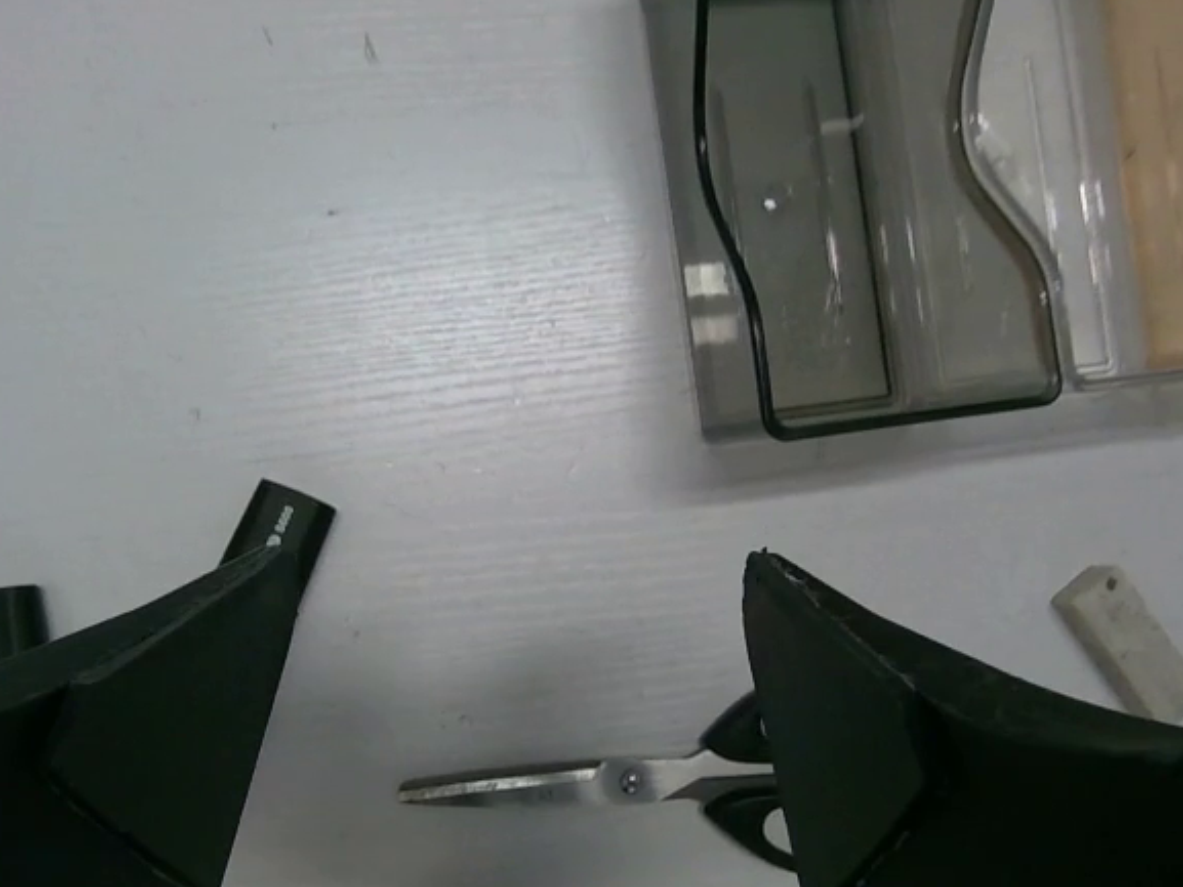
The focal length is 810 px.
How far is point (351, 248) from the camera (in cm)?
24.8
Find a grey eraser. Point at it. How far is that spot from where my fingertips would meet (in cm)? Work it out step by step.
Where the fingertips would meet: pixel (515, 569), depth ≈ 14.9 cm
Grey eraser: pixel (1104, 609), depth ≈ 26.1 cm
Forward = object depth − fingertip depth = 26.1 − 14.9 = 11.2 cm
Right of the fingertips ≈ 18.9 cm
Down from the fingertips ≈ 2.6 cm
Total distance = √(forward² + right² + down²) = √(11.2² + 18.9² + 2.6²) = 22.1 cm
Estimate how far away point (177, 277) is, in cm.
24.2
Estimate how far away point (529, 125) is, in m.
0.255
